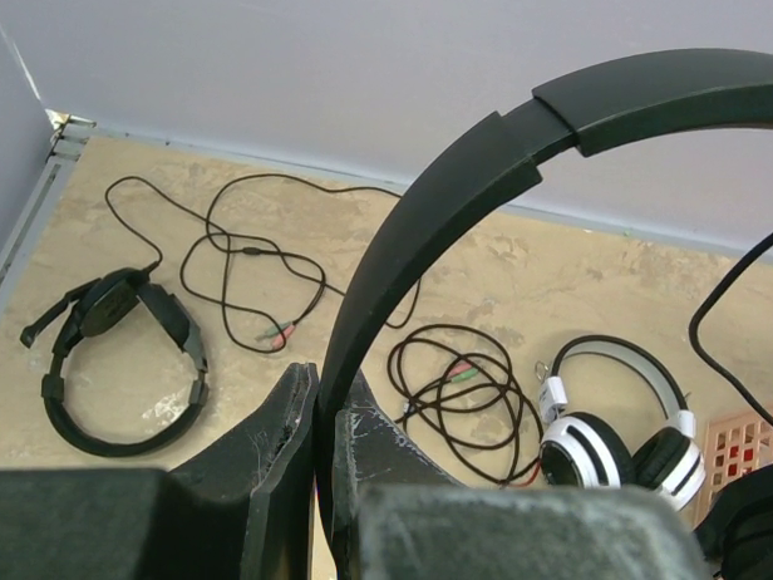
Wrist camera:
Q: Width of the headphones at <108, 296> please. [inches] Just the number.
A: 6.4
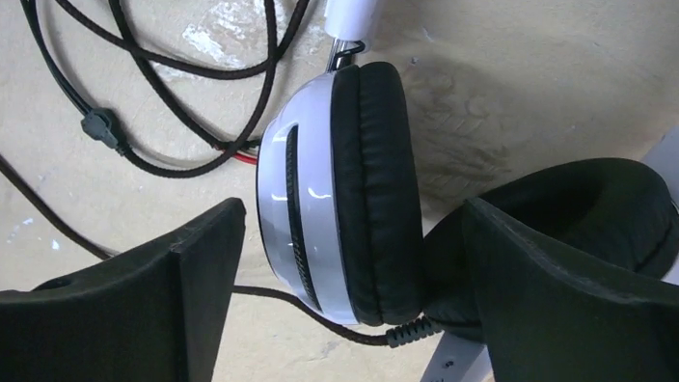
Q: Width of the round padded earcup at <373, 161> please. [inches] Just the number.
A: 1.0
